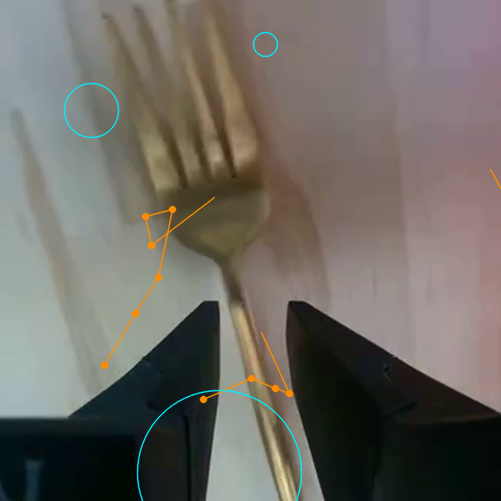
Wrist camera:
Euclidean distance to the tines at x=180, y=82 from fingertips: 6 cm
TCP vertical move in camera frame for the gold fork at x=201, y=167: Up
